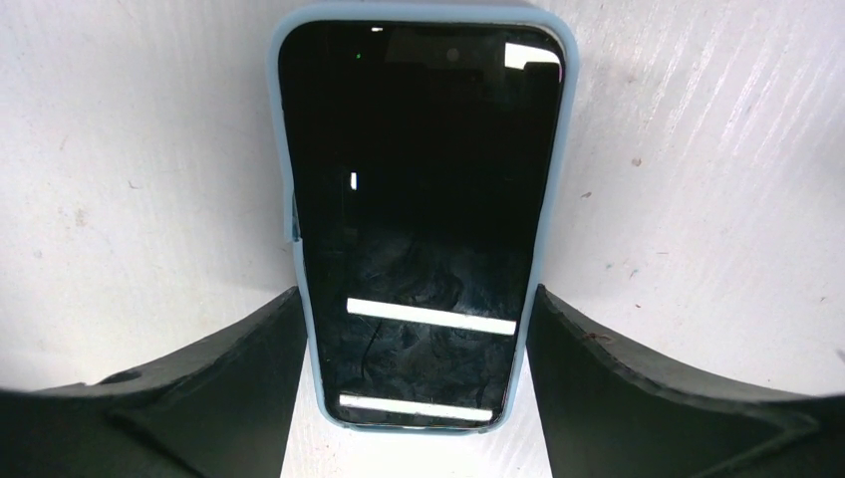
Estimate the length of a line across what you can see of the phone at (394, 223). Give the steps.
Real span ≈ 6.8 cm
Endpoints: (294, 221), (537, 228)
Span in pixels = √((537 − 294)² + (228 − 221)²) = 243 px
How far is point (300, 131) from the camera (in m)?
0.108
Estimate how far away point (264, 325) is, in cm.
10.4
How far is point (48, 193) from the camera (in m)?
0.135
